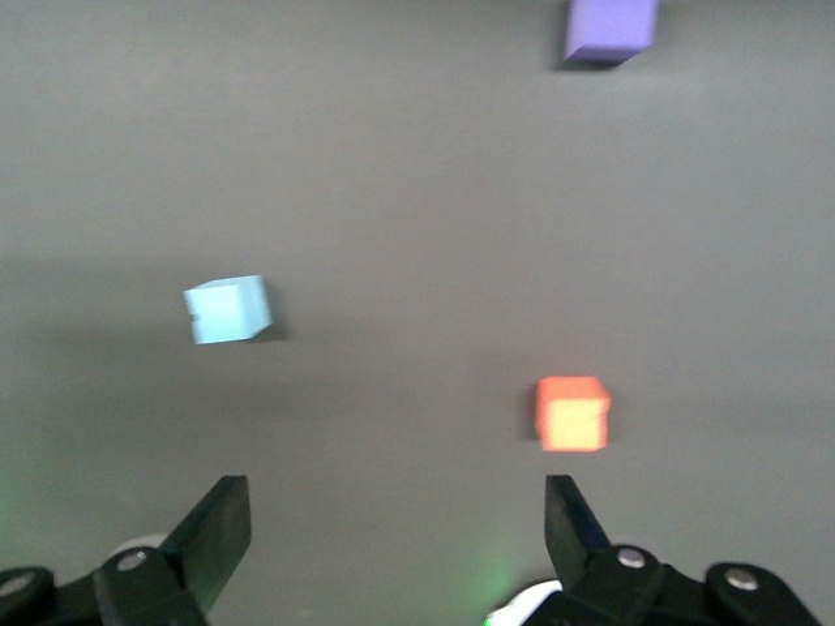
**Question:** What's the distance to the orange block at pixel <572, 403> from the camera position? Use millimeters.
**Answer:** I'd say 557 millimeters.

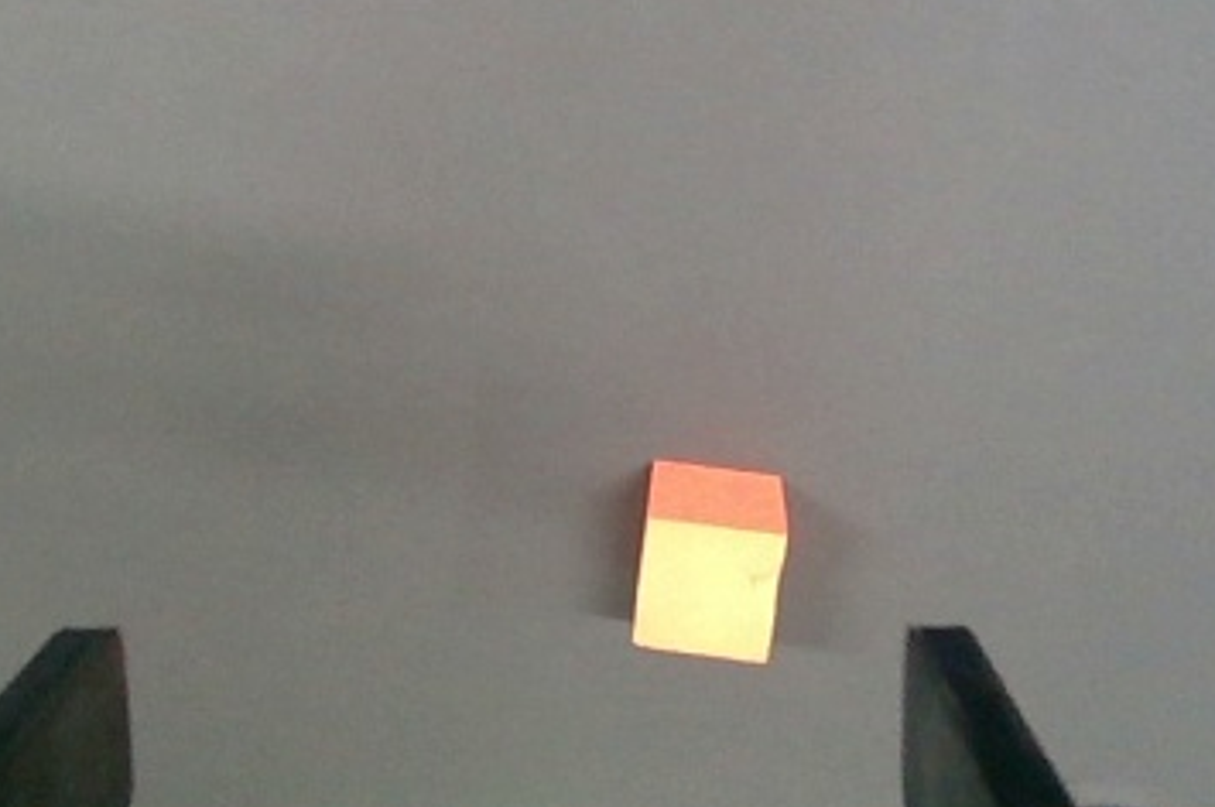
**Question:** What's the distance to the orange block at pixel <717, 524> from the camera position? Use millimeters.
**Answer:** I'd say 570 millimeters.

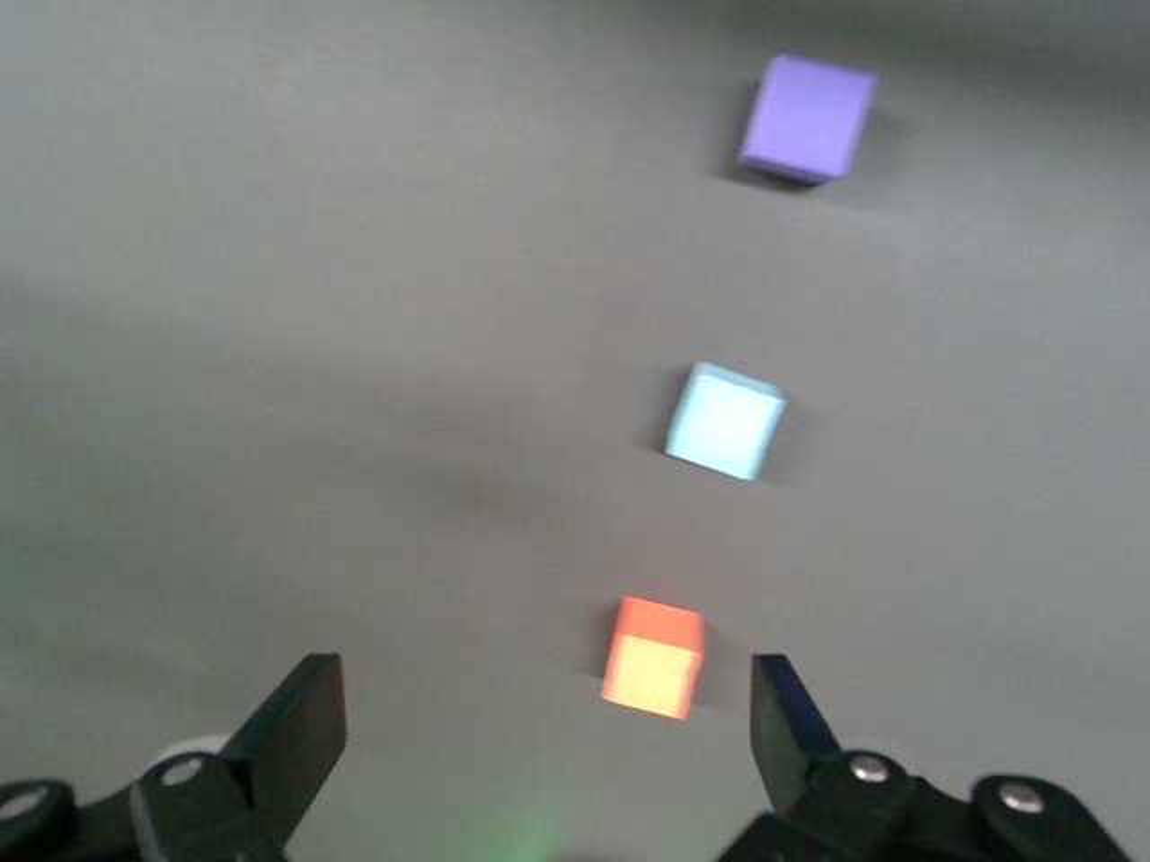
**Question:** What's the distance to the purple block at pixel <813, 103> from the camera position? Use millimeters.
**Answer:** I'd say 440 millimeters.

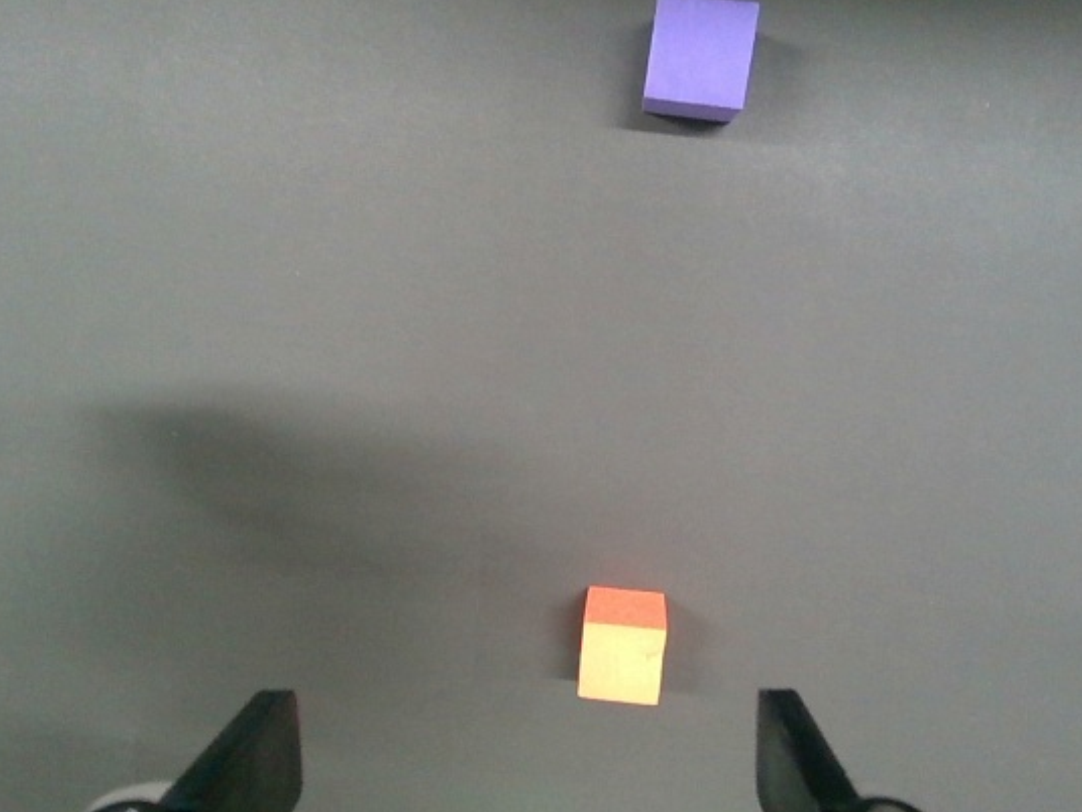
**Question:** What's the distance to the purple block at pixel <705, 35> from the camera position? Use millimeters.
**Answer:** I'd say 476 millimeters.

